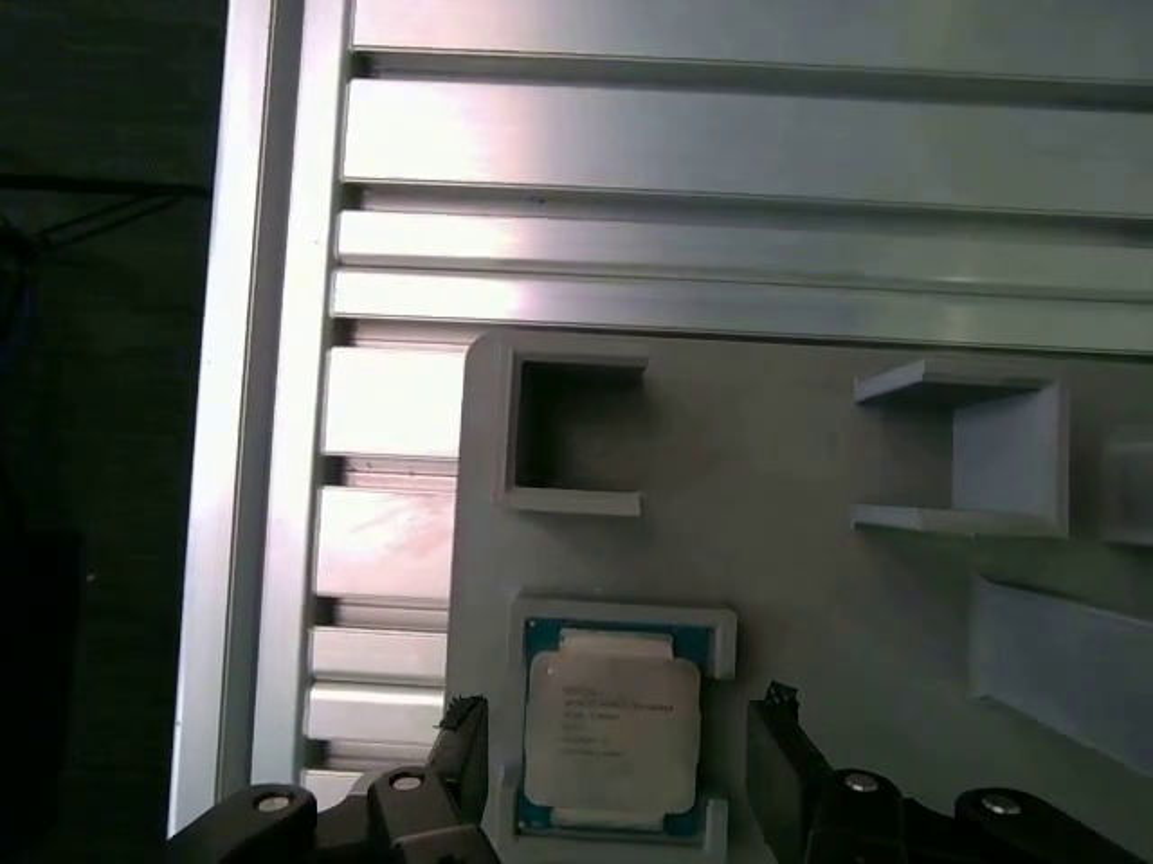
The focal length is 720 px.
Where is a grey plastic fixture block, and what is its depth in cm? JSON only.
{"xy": [1006, 414], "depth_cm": 17.0}
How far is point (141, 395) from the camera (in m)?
1.061
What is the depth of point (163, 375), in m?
1.062
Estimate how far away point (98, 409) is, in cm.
106.3
